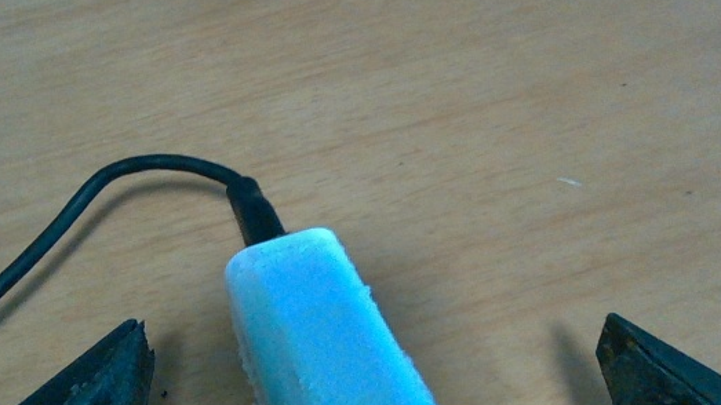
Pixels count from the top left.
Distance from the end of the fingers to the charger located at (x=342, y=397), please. 1.6 cm
